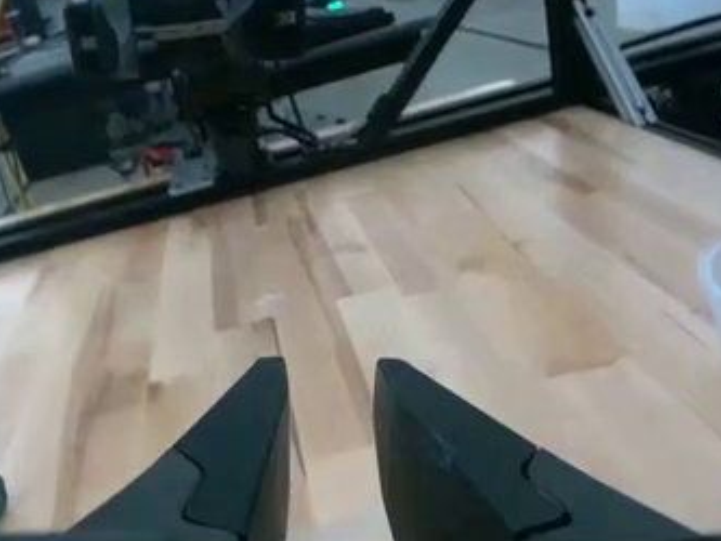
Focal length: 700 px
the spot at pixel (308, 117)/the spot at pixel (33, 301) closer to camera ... The spot at pixel (33, 301).
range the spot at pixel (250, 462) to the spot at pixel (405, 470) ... 0.024m.
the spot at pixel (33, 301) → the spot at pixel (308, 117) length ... 0.399m.
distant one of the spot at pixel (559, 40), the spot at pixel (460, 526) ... The spot at pixel (559, 40).
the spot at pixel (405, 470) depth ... 0.087m.
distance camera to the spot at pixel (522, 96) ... 0.763m.
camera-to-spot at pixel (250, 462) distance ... 0.071m.
